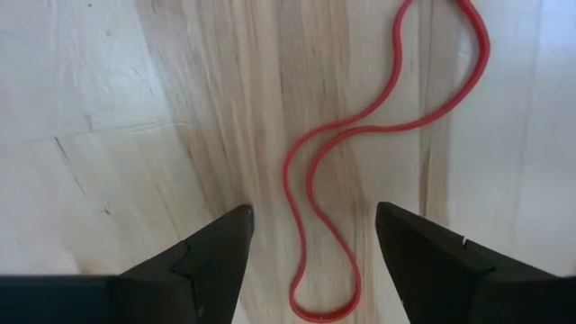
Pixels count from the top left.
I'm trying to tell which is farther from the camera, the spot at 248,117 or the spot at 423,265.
spot at 248,117
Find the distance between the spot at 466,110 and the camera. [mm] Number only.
105
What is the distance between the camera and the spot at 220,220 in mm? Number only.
87
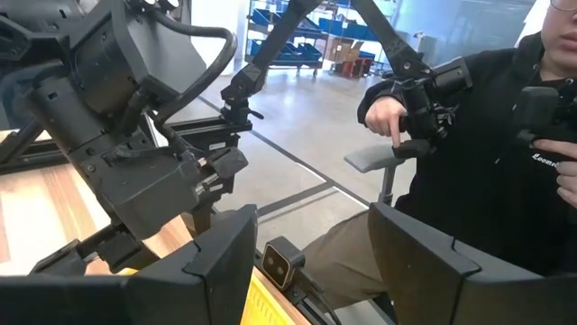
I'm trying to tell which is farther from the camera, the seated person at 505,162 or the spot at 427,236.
seated person at 505,162
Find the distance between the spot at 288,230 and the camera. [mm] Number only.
1734
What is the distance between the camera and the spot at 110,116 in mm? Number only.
199
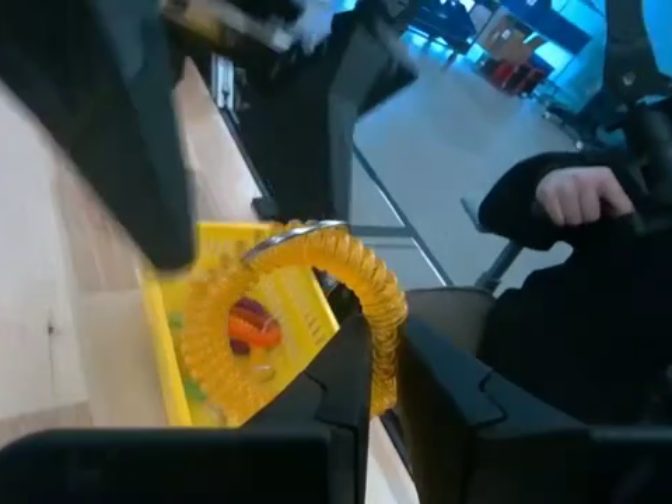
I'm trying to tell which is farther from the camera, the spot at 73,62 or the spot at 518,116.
spot at 518,116
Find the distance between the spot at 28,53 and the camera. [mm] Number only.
97
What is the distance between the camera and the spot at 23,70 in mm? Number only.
99
